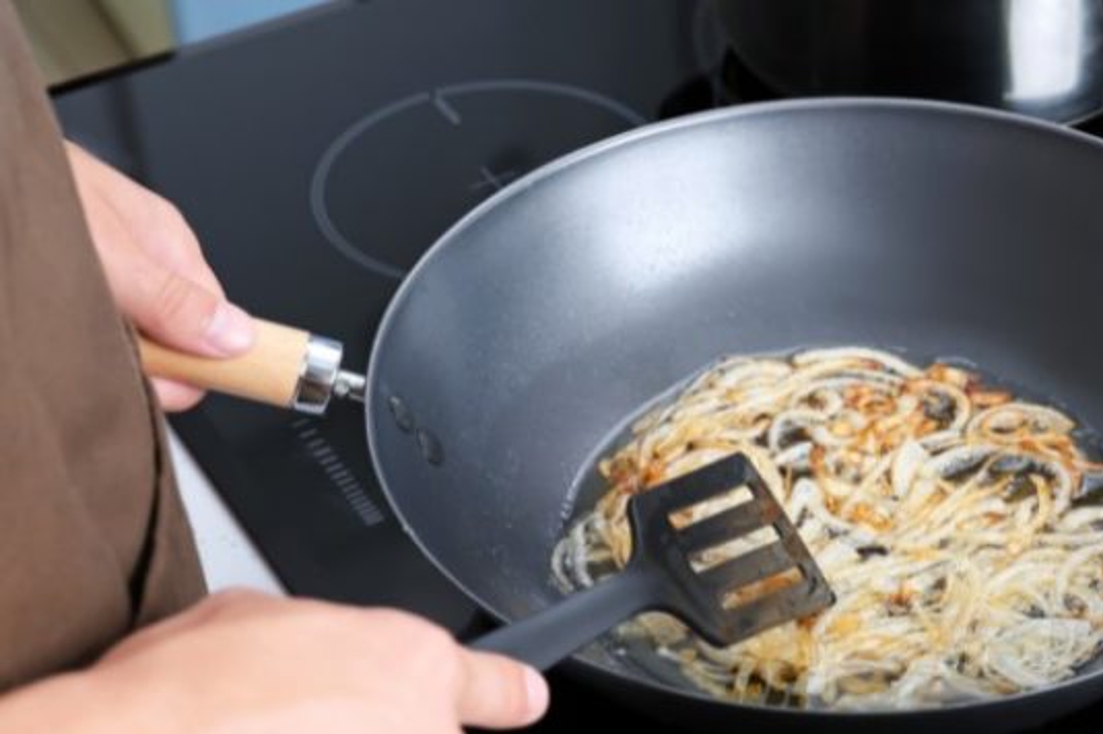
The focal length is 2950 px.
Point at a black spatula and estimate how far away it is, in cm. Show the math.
Location: (687, 570)
Opposite edges: (477, 648), (794, 532)
Size in pixels = √((794 - 477)² + (648 - 532)²) = 338 px
True size ≈ 10.5 cm
Distance = focal length × true size / size in pixels = 2950 × 10.5 / 338 = 91.6 cm
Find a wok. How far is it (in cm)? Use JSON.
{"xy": [868, 275], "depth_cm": 113.0}
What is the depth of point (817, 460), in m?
1.058
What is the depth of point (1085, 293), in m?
1.101
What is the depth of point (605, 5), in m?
1.251
